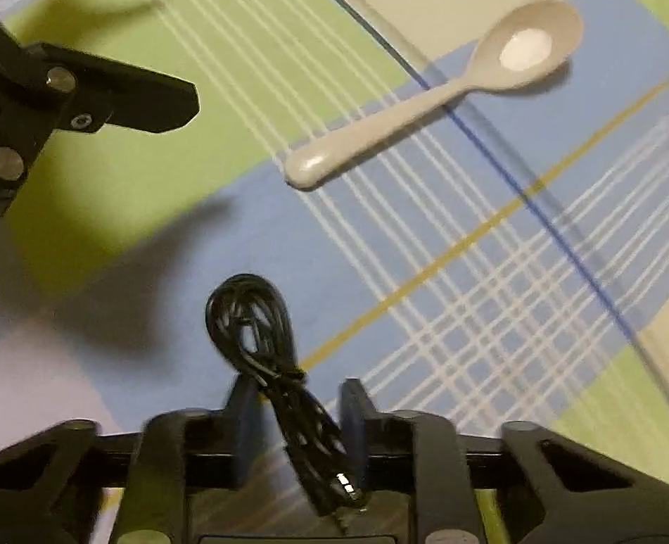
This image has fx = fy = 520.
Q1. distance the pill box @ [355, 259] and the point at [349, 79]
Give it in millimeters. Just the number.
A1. not in view

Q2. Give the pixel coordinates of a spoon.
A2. [447, 89]

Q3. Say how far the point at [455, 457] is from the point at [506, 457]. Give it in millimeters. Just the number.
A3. 11

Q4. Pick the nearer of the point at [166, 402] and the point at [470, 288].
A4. point at [166, 402]

